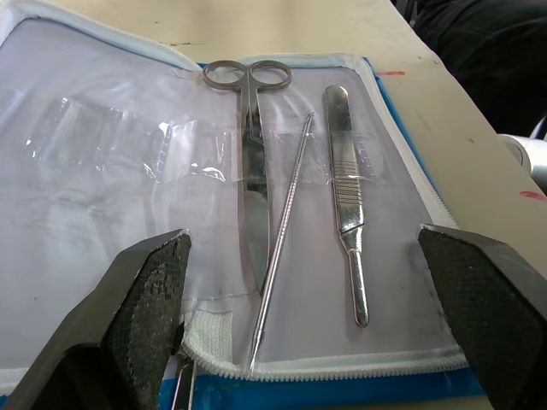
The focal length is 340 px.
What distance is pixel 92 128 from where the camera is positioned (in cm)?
12.2

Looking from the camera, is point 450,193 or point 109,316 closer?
point 109,316

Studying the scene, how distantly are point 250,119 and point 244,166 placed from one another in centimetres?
2.9

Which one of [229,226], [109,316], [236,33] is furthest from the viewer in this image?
[236,33]

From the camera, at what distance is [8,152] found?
4.29 inches

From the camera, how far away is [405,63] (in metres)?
0.194

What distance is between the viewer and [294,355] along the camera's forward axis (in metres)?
0.081

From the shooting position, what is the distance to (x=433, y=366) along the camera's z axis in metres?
0.079

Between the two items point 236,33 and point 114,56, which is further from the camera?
point 236,33

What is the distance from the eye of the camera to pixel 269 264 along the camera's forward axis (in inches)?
3.81

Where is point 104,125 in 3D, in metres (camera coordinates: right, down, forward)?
(-0.063, -0.029, 0.124)

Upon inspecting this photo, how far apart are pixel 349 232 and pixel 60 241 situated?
0.278 ft

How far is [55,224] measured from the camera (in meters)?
0.098

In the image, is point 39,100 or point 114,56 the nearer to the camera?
point 39,100

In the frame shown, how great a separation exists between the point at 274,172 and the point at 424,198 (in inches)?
2.05

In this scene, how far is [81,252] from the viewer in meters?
0.095

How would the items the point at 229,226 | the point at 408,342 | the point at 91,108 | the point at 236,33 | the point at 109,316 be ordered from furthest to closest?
the point at 236,33 → the point at 91,108 → the point at 229,226 → the point at 408,342 → the point at 109,316

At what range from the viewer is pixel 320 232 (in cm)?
10.4

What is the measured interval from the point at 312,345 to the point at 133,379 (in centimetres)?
4.2

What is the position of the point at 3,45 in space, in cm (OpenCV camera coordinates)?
(-11.5, -6.8, 14.1)

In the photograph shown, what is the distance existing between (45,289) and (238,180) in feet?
0.209

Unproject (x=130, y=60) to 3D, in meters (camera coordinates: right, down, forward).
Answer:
(-0.066, -0.067, 0.154)
